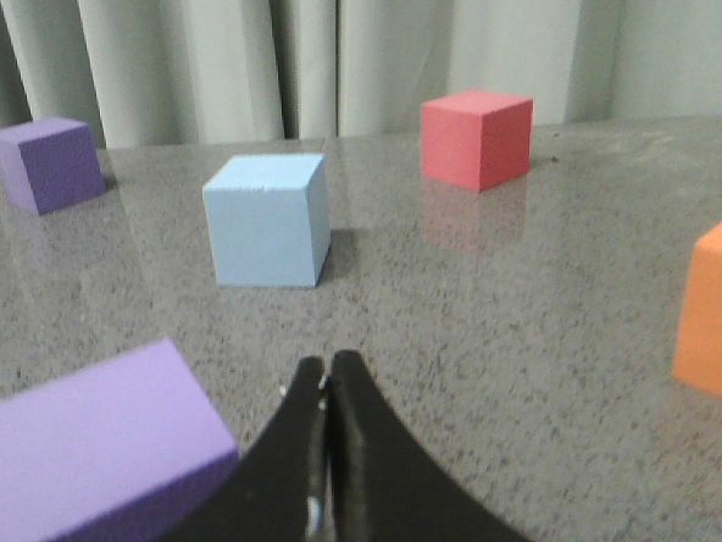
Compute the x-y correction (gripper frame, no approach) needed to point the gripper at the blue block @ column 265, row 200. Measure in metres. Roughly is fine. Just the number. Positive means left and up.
[0.04, -0.03]

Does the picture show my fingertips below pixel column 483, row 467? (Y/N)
N.

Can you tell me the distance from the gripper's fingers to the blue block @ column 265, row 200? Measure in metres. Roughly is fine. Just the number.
0.22

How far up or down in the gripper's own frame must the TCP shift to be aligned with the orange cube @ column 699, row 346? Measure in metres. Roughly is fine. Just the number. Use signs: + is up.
-0.06

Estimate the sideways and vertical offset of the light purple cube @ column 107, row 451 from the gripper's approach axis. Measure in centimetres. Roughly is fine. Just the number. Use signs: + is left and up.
[6, -4]

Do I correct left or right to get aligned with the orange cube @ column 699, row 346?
right

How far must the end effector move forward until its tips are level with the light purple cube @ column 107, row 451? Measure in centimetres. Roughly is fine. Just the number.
3

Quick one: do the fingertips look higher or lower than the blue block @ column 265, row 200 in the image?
Lower.

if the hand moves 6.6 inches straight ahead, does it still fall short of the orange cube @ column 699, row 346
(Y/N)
N.

